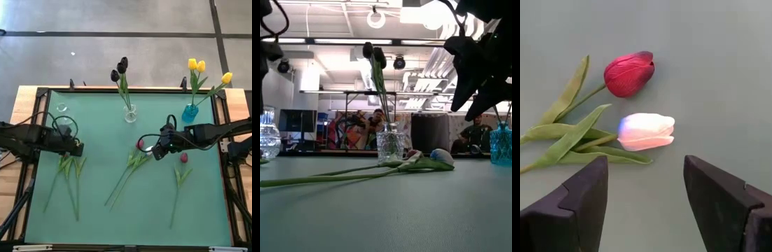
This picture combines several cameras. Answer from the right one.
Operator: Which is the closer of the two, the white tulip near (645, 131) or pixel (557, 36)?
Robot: Should be the white tulip near (645, 131).
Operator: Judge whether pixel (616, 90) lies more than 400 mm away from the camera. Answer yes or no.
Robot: no
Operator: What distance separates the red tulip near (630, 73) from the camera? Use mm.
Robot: Estimated at 191 mm.
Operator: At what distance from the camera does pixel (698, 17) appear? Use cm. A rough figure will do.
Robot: It's 21 cm away.
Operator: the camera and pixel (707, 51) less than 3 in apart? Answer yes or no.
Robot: no
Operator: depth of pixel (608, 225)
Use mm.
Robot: Approximately 207 mm.
